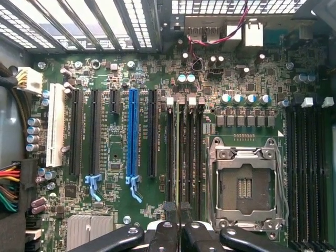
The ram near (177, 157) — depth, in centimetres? Roughly 21.2 cm from the viewpoint.
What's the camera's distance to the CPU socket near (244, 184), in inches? Its depth is about 8.3 in.
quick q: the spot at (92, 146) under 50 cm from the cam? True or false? True
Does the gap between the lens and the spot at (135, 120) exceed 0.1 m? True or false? True
